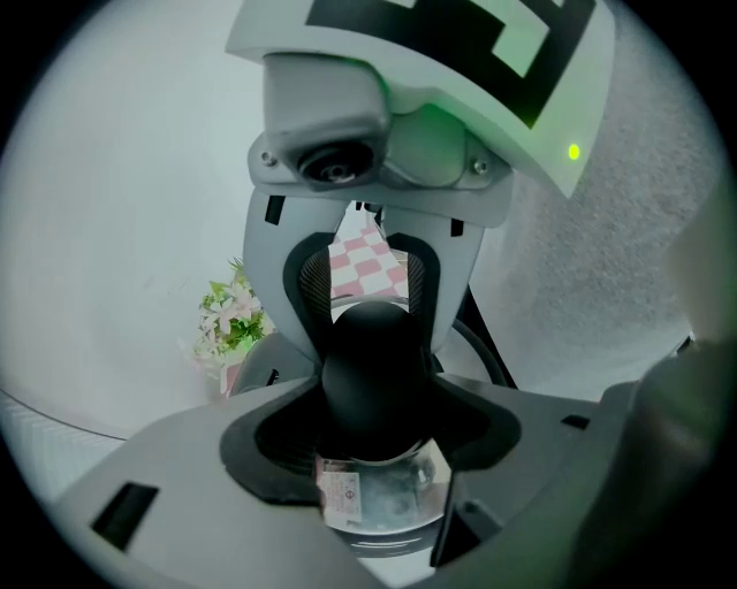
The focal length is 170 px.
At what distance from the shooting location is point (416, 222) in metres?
0.076

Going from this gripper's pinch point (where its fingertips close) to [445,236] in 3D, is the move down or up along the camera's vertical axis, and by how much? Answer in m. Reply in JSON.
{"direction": "up", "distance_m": 0.080}

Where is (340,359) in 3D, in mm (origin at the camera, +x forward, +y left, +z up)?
(88, 16, -37)

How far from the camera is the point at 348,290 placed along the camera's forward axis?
507mm

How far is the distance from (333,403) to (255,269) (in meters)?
0.080

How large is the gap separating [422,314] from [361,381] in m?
0.056

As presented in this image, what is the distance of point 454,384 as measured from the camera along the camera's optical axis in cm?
6.9

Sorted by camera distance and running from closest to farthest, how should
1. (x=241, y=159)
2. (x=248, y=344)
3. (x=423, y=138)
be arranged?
(x=423, y=138), (x=248, y=344), (x=241, y=159)

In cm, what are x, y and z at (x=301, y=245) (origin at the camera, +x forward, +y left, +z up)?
(7.8, 3.3, 2.2)

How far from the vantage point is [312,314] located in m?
0.105

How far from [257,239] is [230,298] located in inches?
12.79

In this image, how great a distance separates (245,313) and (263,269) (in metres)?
0.286

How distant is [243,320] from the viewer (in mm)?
289

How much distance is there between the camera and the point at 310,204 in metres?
0.068

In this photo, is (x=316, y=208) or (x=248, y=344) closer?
(x=316, y=208)

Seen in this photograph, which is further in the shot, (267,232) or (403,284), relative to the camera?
(403,284)

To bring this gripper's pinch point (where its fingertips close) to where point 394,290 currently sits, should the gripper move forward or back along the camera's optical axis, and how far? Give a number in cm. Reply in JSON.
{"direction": "forward", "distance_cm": 39.0}

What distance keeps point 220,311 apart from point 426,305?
0.369 m

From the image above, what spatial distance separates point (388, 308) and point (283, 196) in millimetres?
87

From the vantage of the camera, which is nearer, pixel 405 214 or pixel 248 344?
pixel 405 214

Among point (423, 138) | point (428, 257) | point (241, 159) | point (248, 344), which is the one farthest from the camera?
point (241, 159)

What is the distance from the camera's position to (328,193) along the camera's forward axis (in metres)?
0.064

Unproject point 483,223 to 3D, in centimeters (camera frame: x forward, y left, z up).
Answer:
(7.4, -5.6, 3.3)

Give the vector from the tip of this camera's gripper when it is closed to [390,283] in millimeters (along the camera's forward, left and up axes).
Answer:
(406, -52, 75)

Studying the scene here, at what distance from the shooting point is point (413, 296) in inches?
4.45

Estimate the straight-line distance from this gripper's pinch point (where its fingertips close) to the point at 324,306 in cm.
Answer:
5.9

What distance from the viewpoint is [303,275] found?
0.095 meters
